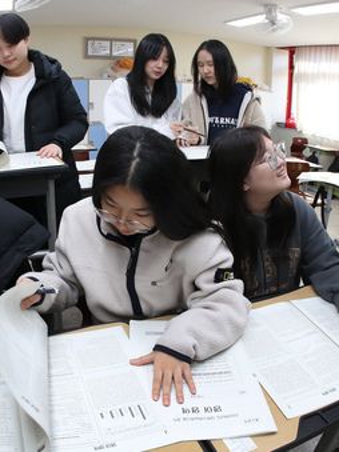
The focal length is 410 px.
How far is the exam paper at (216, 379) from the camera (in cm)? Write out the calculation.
Edges: (130, 322), (276, 430)
Real size: about 37.8 cm
Apparent size = sqrt((276 - 130)^2 + (430 - 322)^2) = 182 px
Depth = focal length * real size / apparent size = 410 * 37.8 / 182 = 85.2 cm
